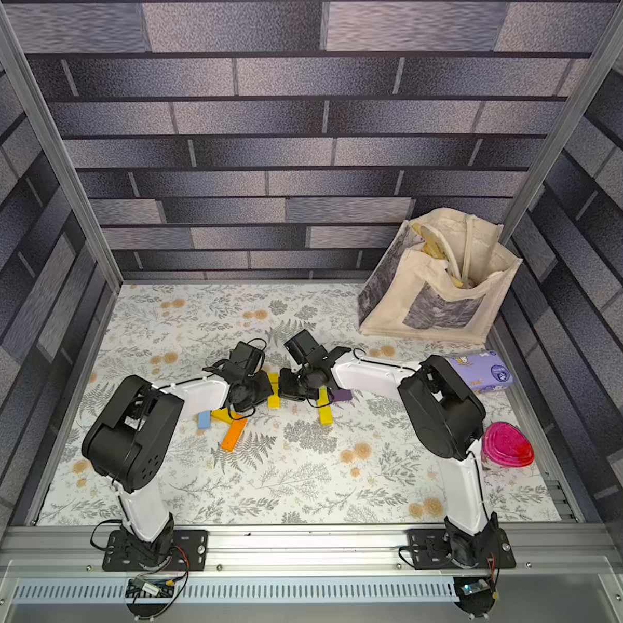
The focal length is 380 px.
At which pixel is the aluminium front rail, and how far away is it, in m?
(350, 551), 0.769 m
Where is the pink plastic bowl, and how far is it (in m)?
(503, 442), 0.798 m
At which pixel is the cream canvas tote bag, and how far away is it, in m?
(436, 279), 0.886 m
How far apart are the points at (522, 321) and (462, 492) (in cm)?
64.2
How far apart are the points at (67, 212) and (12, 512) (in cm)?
72.3
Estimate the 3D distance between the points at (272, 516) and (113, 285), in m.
0.880
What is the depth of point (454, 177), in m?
1.003
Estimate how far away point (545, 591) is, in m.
0.721
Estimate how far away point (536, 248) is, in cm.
98.6
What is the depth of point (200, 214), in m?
1.081
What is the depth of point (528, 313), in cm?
102.1
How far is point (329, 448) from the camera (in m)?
0.893
